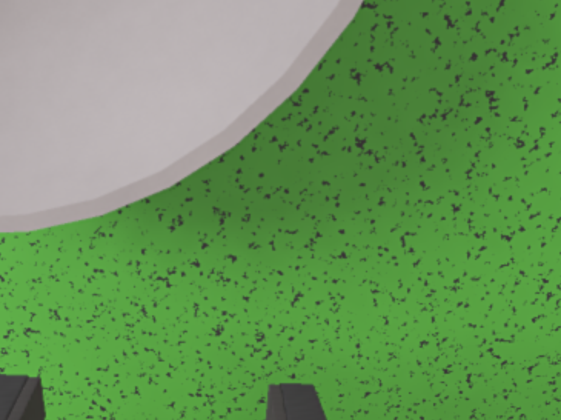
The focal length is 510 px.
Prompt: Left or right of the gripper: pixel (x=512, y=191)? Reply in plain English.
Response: Pixel (x=512, y=191) lies to the gripper's right.

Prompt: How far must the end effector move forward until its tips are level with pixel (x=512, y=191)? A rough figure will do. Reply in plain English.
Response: The gripper's remaining advance to be level with pixel (x=512, y=191) is 5 cm.

